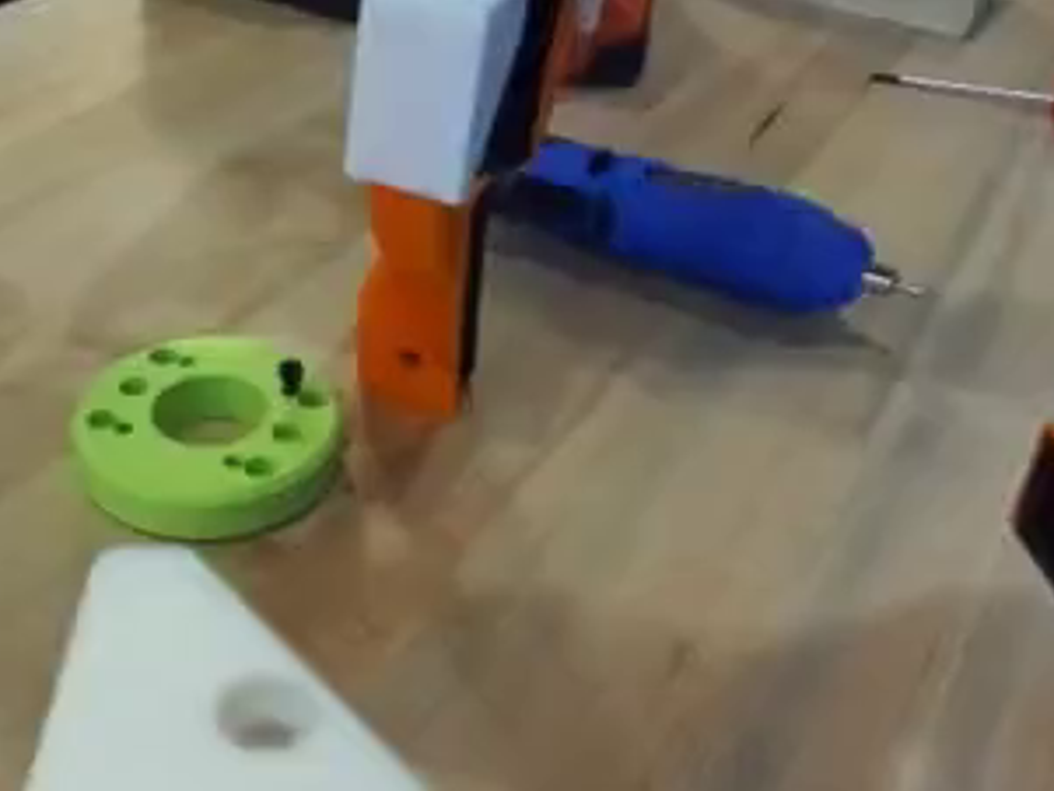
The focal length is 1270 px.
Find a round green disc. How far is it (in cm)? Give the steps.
Location: (204, 435)
Opposite edges: (71, 437), (341, 437)
Apparent size = 341 - 71 = 270 px
Real size ≈ 8.6 cm
Distance = focal length · real size / apparent size = 1270 · 8.6 / 270 = 40.5 cm
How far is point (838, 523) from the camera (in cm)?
42.7
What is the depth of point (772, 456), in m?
0.452
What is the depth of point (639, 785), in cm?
34.0
